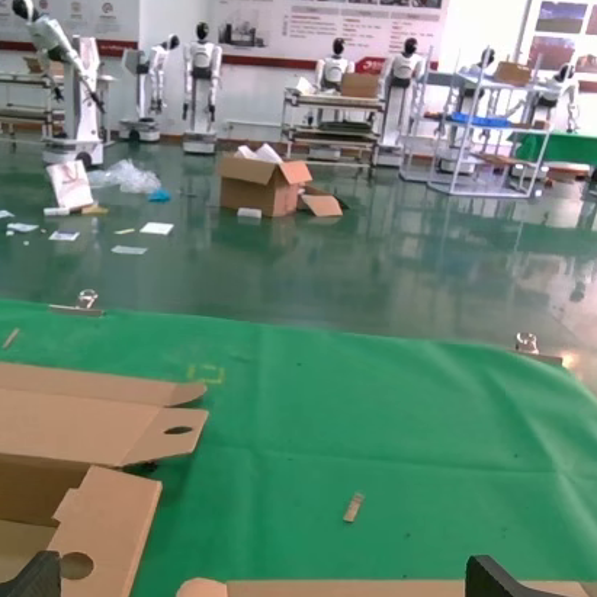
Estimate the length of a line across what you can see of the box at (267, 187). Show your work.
Physical span ≈ 56.9 cm
Edge pixels: (221, 184), (298, 190)
Span in pixels = √((298 − 221)² + (190 − 184)²) = 77 px
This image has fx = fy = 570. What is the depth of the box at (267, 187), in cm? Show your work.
Distance = focal length × physical span ÷ span in pixels = 570 × 56.9 ÷ 77 = 421.2 cm
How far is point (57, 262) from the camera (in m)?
3.139
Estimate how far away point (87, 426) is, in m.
0.474
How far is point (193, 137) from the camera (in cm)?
585.1
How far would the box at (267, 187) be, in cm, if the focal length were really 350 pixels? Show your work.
Distance = focal length × physical span ÷ span in pixels = 350 × 56.9 ÷ 77 = 258.6 cm
